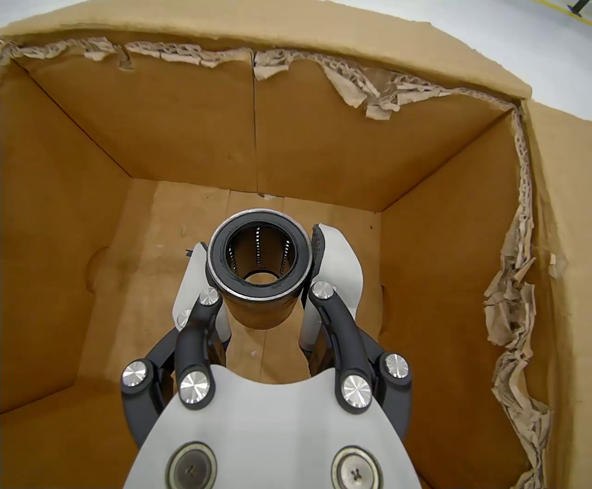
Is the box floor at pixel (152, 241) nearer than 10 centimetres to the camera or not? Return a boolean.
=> False
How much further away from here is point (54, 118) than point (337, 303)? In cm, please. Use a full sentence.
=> Along the optical axis, point (54, 118) is offset behind point (337, 303) by 6.7 centimetres.
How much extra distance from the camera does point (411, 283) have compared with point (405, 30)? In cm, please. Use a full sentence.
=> With point (405, 30) set to zero depth, point (411, 283) sits at 5.9 centimetres.
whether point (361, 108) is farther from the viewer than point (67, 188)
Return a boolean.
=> False
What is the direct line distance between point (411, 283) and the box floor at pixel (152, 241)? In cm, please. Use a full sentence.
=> The segment joining point (411, 283) and the box floor at pixel (152, 241) has a length of 25.3 centimetres.
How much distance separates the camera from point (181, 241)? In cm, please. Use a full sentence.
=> From where the picture was taken, point (181, 241) is about 23.5 centimetres away.
